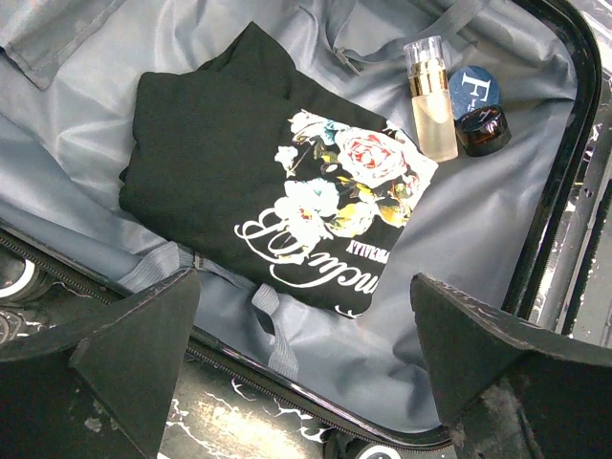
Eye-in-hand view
Q1. Along the gripper's pointing direction, would the blue lid @ (x=474, y=90) lie beyond a 200 millimetres advance?
A1. yes

Q2. quick check: the gold-capped bottle left or right of the tool tip
A2. right

Q3. How far past the fingertips, in the pointing direction, is the black garment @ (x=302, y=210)? No need to be exact. Write numbers in words.
A3. one hundred forty millimetres

Q4. What is the projected distance from the fingertips to the gold-capped bottle along the approach direction? No need to be exact. Write numbers in words.
A4. two hundred seventy-one millimetres

Q5. I need to center on the blue lid @ (x=474, y=90). Shift left or right?
A5. right

